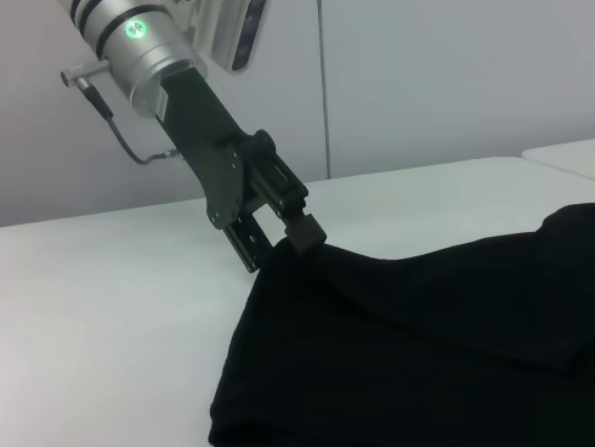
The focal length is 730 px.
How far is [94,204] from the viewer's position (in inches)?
30.39

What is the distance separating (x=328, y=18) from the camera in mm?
781

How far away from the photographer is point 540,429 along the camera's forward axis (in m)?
0.320

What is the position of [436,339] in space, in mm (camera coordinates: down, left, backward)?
(64, -77, -405)

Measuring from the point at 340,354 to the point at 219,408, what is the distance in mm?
77

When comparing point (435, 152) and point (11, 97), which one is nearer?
point (11, 97)

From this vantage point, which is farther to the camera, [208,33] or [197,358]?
[208,33]

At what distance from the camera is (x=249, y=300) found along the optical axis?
1.538ft

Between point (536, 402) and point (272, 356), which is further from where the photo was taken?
point (272, 356)

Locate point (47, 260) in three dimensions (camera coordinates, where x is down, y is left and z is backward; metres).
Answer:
(0.029, 0.197, -0.589)

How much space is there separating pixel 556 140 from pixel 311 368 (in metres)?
0.625

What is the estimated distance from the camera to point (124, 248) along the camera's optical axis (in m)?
0.607

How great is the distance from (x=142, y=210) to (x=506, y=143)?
44.1 centimetres

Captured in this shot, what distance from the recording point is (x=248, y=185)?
0.463 meters

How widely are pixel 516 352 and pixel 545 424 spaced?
0.066 metres

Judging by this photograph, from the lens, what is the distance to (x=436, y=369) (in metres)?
0.373

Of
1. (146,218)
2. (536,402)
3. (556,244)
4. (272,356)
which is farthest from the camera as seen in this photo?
(146,218)

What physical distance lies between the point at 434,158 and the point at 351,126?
11.1 cm

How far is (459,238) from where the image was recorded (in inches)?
22.62

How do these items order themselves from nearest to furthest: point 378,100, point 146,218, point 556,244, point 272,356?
point 272,356, point 556,244, point 146,218, point 378,100

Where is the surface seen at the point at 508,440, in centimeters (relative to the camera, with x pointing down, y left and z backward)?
(9.2, -8.9, -31.4)

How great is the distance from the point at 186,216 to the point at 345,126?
23.5 centimetres

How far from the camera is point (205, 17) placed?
1.755 feet
